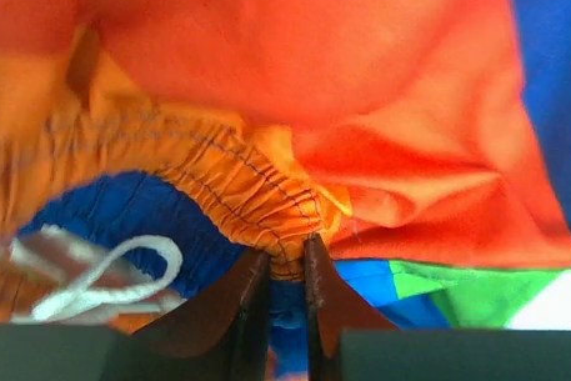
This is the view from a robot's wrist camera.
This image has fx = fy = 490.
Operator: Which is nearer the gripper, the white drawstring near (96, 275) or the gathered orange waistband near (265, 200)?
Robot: The gathered orange waistband.
